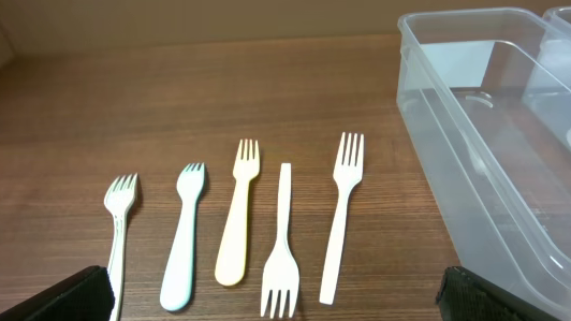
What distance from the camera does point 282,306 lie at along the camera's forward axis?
244mm

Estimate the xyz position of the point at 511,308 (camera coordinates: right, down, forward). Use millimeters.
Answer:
(45, 29, 69)

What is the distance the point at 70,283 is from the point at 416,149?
1.099 feet

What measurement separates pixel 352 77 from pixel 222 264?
1.056 ft

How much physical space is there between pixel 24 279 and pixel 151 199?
0.117m

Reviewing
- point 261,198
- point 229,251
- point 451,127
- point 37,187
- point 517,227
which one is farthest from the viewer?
point 37,187

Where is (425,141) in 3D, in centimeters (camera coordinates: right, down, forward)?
(13.1, -1.8, 32.8)

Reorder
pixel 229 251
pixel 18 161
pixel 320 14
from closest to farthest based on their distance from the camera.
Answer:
pixel 229 251 < pixel 18 161 < pixel 320 14

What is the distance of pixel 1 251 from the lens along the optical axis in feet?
0.969

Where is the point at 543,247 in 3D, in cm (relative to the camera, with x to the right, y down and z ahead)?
(11.3, 3.8, 15.3)

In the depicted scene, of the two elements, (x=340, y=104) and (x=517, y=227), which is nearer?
(x=517, y=227)

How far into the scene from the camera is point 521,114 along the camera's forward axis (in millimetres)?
393

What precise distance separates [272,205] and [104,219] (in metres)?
0.155

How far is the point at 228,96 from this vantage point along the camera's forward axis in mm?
468

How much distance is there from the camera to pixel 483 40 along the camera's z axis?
0.383 metres

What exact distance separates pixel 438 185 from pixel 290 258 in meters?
0.142

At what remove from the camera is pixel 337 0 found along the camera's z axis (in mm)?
557

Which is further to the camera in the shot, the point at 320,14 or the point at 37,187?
the point at 320,14

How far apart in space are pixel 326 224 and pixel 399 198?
0.238 feet

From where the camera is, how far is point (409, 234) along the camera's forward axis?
0.929 ft

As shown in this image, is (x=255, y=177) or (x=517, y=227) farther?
(x=255, y=177)

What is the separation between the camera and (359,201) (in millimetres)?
313

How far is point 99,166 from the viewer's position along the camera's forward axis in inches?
14.70
